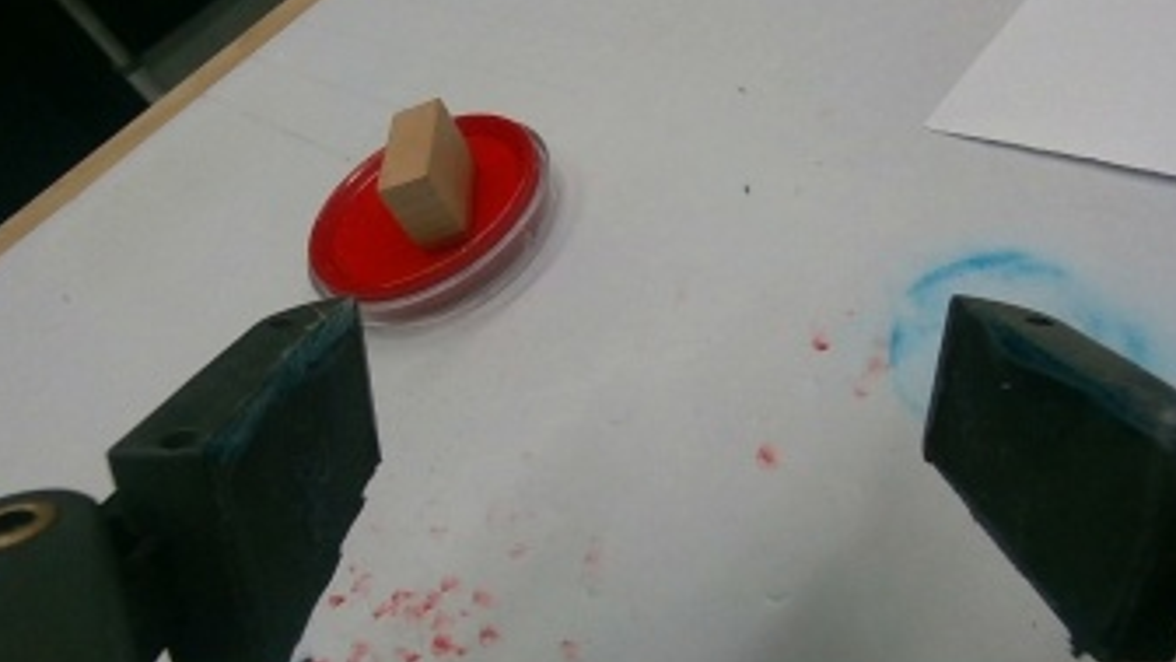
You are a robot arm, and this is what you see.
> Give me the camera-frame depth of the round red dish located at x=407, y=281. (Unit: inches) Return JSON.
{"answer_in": 8.0}
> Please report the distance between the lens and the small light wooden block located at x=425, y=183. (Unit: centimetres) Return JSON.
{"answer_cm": 19.3}
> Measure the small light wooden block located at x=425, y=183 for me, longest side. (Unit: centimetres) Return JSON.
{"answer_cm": 4.1}
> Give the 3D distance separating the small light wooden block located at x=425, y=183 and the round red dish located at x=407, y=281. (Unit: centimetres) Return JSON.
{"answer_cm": 2.7}
